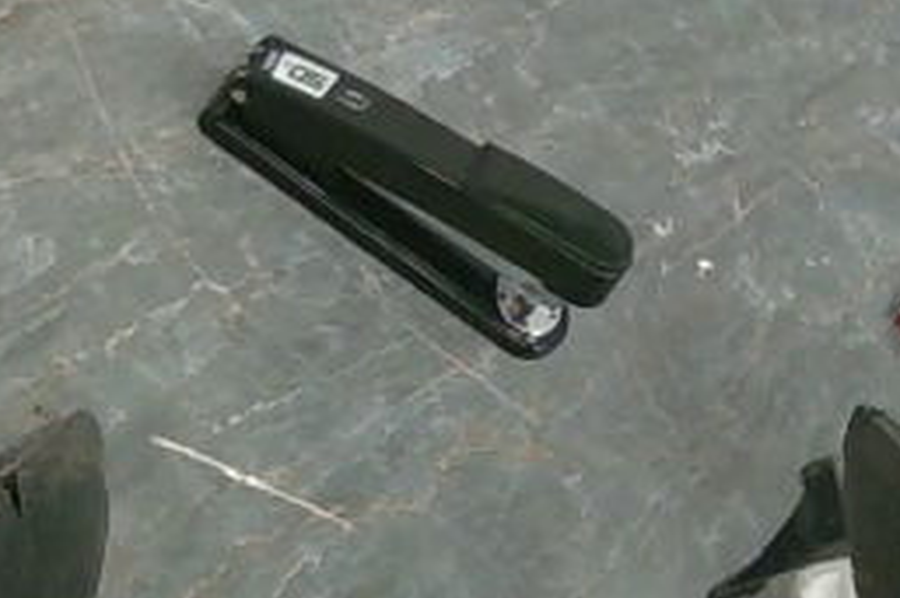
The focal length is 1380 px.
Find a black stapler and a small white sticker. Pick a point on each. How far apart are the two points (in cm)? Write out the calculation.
Black stapler: at (418, 194), depth ≈ 46.3 cm
Small white sticker: at (295, 71), depth ≈ 45.4 cm
Gap across the image ≈ 5.7 cm
Depth gap = 46.3 − 45.4 = 0.9 cm
Distance = √(gap across the image² + depth gap²) = √(5.7² + 0.9²) = 5.8 cm
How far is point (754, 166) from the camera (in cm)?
62.0
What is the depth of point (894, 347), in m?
0.620
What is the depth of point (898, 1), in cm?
74.6
